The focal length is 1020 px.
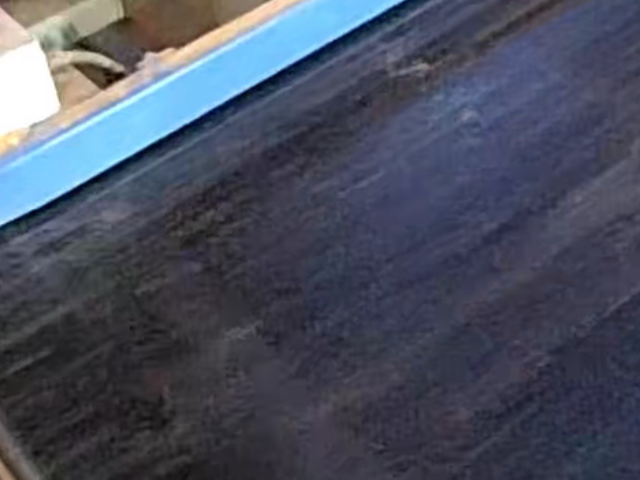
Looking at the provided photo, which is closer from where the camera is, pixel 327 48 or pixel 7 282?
pixel 7 282

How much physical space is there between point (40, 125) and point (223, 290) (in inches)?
8.75

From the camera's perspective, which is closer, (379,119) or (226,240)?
(226,240)

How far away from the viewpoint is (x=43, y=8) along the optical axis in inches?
85.40

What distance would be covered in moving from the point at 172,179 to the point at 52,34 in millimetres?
1223

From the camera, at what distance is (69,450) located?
73.1 centimetres

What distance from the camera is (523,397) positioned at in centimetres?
72.1

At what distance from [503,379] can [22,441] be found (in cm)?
35.3

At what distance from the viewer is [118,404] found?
2.484ft

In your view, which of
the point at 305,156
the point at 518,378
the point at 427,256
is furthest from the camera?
the point at 305,156

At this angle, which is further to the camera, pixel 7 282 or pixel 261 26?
pixel 261 26

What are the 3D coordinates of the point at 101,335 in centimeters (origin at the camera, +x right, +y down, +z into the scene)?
(-17.3, 7.6, 80.2)

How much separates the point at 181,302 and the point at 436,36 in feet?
1.25

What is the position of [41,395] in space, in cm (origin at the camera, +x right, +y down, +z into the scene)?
(-21.1, 11.8, 76.8)

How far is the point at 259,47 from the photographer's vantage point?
0.97m

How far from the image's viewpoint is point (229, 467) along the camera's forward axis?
71.2 centimetres

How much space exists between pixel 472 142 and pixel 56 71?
37.5cm

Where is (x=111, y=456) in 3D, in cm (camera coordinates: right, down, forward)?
(-14.9, 15.5, 72.5)

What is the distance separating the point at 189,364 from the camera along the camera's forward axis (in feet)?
2.53

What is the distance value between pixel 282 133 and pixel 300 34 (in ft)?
0.37

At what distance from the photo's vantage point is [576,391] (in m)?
0.72

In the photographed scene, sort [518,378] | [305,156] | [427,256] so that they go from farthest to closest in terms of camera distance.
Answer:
[305,156] → [427,256] → [518,378]

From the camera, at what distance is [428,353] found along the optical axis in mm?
749
